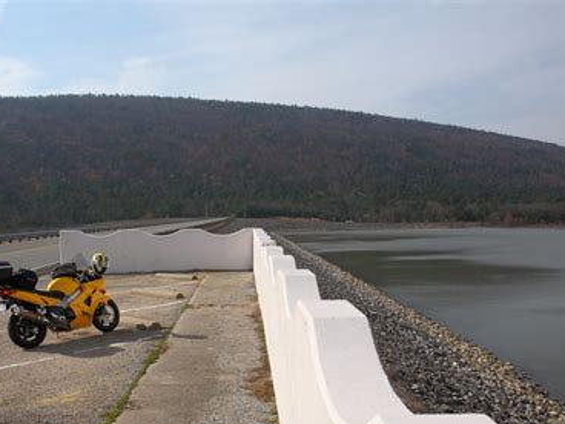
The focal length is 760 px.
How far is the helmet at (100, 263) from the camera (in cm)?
982.8
